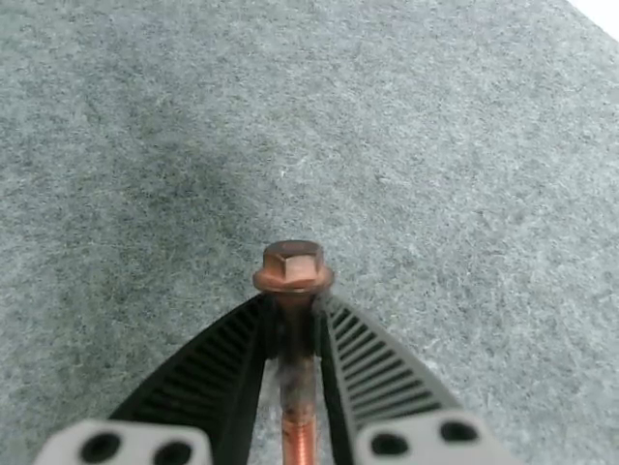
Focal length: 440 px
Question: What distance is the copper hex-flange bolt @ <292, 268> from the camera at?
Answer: 12 centimeters.

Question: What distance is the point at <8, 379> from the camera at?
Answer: 20 centimeters.

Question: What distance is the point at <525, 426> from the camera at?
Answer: 23 centimeters.

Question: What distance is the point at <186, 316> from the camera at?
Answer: 22 centimeters.

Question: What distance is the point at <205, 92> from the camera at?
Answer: 28 centimeters.

